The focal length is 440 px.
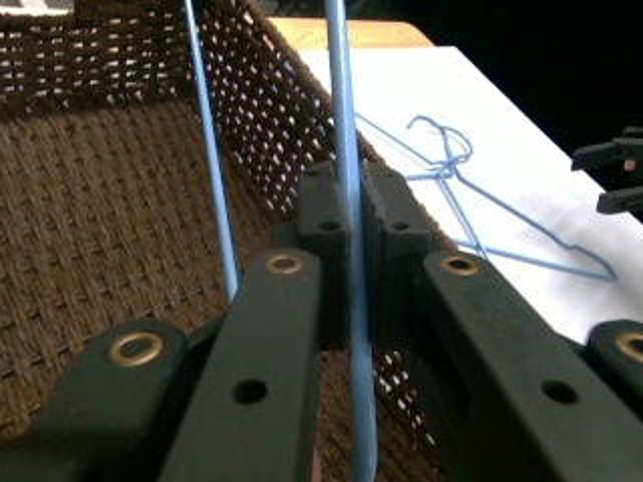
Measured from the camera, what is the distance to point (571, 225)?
0.539 metres

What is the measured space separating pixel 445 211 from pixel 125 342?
16.39 inches

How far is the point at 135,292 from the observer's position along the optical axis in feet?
0.862

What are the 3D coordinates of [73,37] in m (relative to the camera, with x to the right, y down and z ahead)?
(-0.170, -0.140, 0.297)

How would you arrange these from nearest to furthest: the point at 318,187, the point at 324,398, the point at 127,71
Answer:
the point at 318,187
the point at 324,398
the point at 127,71

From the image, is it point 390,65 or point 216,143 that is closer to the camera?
point 216,143

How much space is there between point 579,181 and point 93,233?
625mm

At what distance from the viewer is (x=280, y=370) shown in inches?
2.21

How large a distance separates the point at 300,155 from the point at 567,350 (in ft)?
0.800

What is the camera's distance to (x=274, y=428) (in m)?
0.048

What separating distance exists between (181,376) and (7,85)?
0.326 meters

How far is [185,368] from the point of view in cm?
6.4

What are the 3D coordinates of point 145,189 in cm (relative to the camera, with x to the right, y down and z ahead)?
(-12.5, -3.6, 30.9)

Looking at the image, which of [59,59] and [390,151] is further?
[390,151]

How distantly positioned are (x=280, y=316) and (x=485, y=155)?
1.797ft

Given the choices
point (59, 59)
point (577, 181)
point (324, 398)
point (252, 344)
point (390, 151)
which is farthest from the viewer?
point (577, 181)

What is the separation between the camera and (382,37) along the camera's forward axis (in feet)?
2.273

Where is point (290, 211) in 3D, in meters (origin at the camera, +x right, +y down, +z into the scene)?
(-0.023, -0.021, 0.317)

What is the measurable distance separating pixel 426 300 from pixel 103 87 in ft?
1.138

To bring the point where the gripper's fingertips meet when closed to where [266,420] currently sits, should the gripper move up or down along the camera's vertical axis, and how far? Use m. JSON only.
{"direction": "down", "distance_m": 0.025}

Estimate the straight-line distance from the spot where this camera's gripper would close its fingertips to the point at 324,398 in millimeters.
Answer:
191

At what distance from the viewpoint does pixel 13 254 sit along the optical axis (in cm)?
24.7

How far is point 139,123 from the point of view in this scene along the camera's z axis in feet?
1.122

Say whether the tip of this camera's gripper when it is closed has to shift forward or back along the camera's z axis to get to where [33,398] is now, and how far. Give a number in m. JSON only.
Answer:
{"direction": "forward", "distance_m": 0.103}

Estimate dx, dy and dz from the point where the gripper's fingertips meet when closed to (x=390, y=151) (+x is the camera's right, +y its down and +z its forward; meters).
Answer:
(0.070, -0.092, 0.363)

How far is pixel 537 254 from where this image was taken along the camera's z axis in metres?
0.472

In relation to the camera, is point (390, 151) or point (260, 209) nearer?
point (260, 209)
